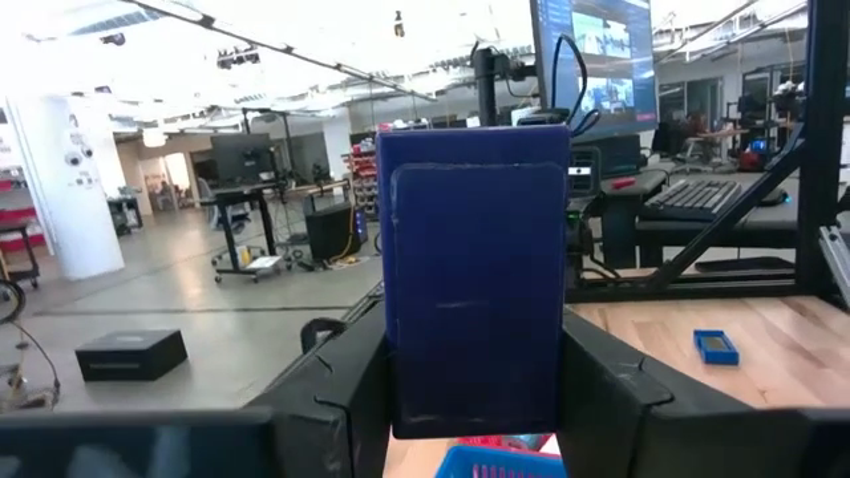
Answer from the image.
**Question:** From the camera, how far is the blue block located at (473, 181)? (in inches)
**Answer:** I'd say 3.1 inches.

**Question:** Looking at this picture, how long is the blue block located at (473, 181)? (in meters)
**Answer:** close to 0.061 meters

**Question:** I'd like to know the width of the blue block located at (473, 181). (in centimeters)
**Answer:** 3.4 centimeters, roughly.

